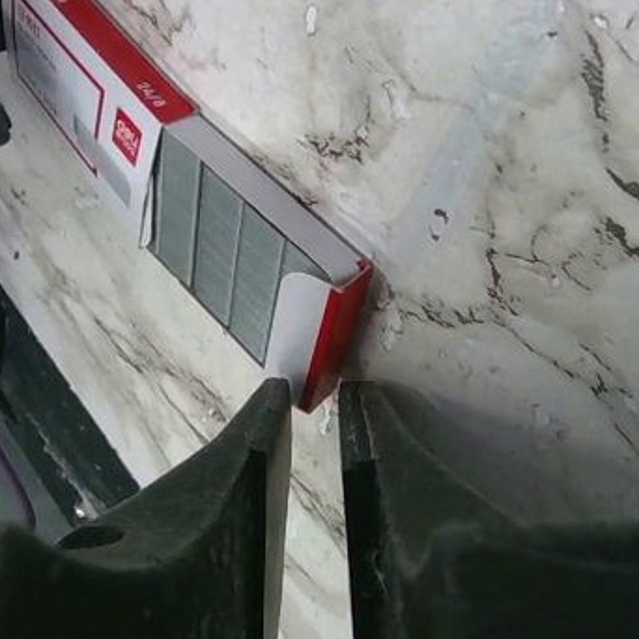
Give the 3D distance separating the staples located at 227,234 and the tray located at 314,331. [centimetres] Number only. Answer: 2.9
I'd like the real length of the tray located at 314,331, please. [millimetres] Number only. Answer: 58
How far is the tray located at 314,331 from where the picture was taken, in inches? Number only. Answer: 5.5
